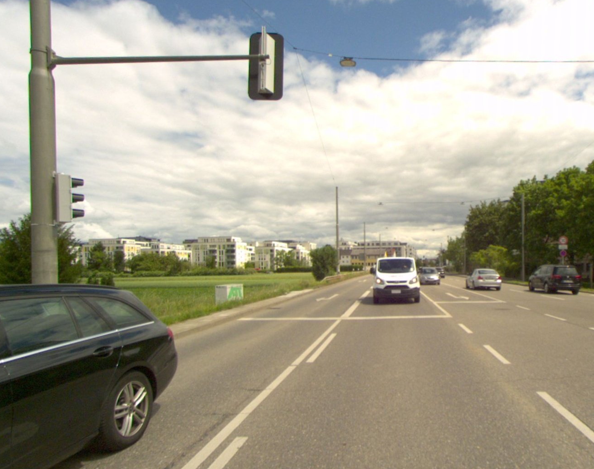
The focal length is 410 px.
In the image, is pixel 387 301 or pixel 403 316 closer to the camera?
pixel 403 316

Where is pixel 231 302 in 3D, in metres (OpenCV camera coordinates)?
(-2.18, 2.59, 16.30)

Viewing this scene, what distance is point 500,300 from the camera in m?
17.2

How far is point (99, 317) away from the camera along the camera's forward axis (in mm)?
4156

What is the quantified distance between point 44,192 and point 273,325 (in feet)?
20.2

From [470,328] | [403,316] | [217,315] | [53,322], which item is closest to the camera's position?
[53,322]

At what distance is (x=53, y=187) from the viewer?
28.0 feet

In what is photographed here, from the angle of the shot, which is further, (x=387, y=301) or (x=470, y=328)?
(x=387, y=301)

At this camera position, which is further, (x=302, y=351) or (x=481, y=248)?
(x=481, y=248)

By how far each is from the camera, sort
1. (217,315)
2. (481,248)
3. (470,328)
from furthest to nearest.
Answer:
(481,248) > (217,315) > (470,328)

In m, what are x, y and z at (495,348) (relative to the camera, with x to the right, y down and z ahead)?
(3.91, 2.23, 7.32)

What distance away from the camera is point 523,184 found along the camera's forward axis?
154ft

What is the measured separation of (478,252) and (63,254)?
64586mm

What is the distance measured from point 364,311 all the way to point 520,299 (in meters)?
8.68

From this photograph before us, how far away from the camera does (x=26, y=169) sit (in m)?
8.59

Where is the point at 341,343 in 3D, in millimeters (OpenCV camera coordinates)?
(1051, 2403, 8967)

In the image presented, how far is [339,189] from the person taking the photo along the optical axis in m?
48.5

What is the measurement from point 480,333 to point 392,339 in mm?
2228

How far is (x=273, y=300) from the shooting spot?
19.5 meters

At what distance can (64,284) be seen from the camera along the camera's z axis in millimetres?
22936

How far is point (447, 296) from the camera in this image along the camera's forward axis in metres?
20.5

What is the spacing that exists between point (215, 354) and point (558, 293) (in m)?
19.8

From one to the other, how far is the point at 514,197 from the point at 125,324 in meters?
52.3
